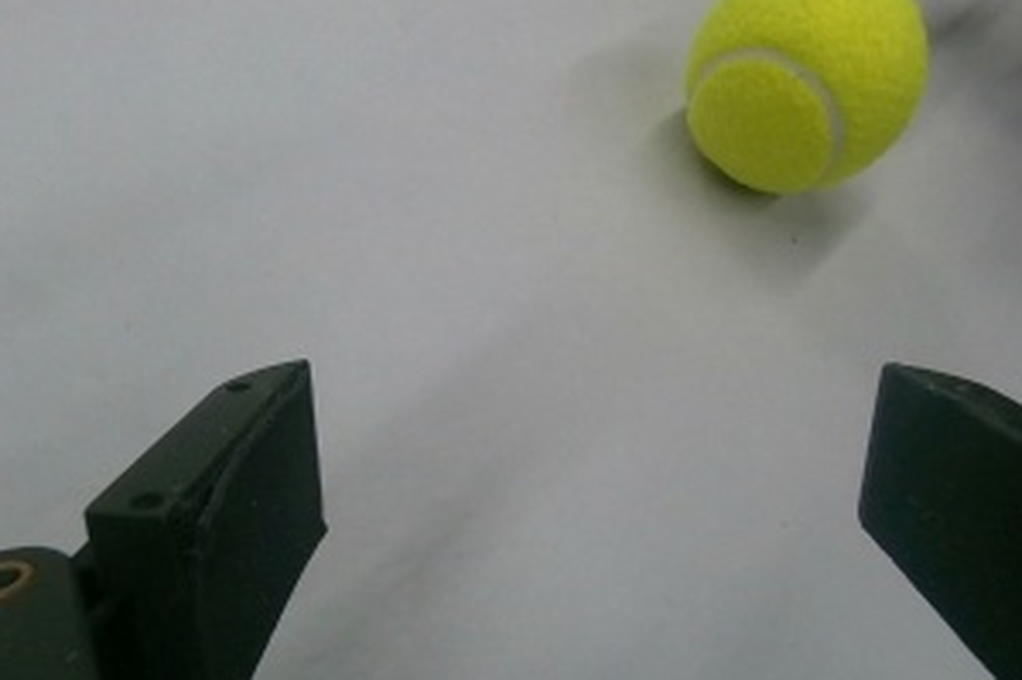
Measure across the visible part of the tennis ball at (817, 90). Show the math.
Actual size: about 6.1 cm
Endpoints: (688, 90), (921, 90)
Size in the image = 921 - 688 = 233 px
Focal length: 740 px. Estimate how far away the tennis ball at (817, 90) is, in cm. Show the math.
Distance from the camera = focal length * actual size / size in the image = 740 * 6.1 / 233 = 19.4 cm
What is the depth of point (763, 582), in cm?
17.8
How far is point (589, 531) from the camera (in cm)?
17.2
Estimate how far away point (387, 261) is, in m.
0.189
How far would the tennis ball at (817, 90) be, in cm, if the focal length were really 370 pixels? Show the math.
Distance from the camera = focal length * actual size / size in the image = 370 * 6.1 / 233 = 9.7 cm
